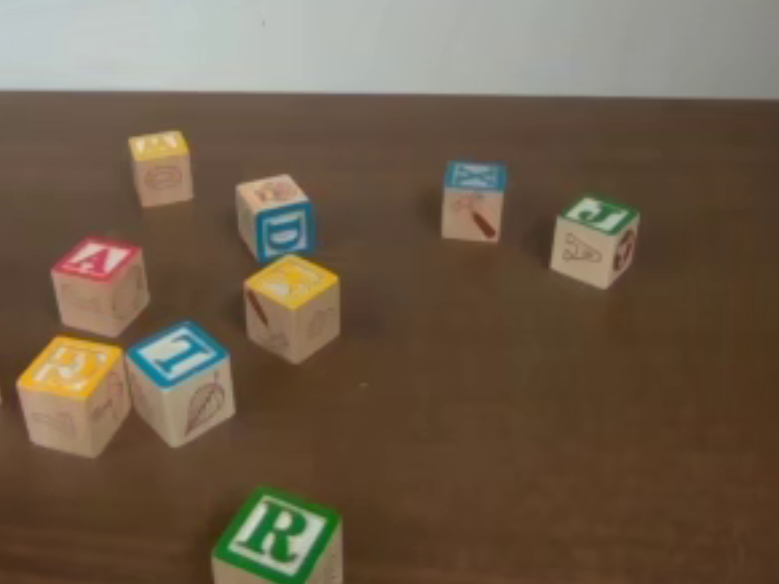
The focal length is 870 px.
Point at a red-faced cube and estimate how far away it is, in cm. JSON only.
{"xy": [97, 274], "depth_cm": 38.8}
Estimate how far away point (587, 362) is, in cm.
37.3
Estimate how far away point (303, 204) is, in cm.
44.1
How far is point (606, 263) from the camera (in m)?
0.415
